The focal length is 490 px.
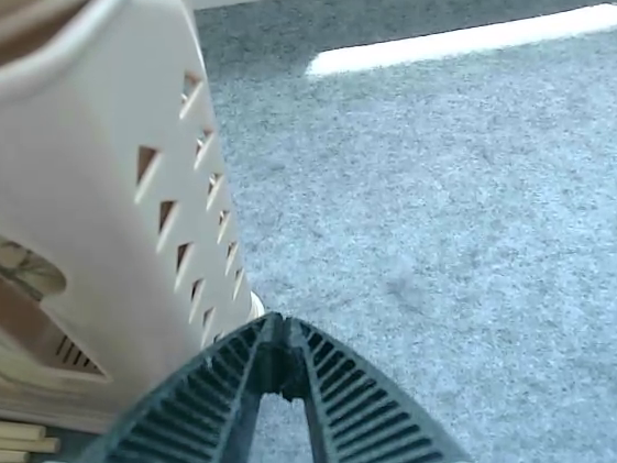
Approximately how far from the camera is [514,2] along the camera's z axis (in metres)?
0.39

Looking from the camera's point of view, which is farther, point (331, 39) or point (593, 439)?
point (331, 39)

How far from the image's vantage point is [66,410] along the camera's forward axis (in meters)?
0.18

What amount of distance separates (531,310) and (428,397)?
6.3cm

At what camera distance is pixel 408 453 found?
80 millimetres

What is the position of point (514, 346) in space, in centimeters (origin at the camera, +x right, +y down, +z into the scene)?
(8.5, 4.8, 20.4)

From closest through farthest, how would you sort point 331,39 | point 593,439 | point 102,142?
point 102,142 → point 593,439 → point 331,39

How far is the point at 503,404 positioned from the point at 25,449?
178mm

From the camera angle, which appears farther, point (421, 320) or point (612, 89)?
point (612, 89)

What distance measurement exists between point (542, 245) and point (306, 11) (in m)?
0.27

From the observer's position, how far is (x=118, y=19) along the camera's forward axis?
0.271 feet

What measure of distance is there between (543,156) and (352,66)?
142 millimetres

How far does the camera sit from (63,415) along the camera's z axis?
0.19 meters

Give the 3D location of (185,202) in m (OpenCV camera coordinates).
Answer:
(-0.030, -0.007, 0.123)

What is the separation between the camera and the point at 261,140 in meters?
0.30

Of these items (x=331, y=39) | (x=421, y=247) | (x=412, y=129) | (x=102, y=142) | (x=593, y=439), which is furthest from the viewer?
(x=331, y=39)

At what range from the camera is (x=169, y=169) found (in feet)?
0.37

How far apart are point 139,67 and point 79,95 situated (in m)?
0.02

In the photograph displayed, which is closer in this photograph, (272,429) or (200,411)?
(200,411)

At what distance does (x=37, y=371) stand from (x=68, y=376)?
1.0 cm

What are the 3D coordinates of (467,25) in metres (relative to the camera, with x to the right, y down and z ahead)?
(0.120, -0.155, 0.373)

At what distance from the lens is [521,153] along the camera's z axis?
280 millimetres

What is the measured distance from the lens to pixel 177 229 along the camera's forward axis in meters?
0.12
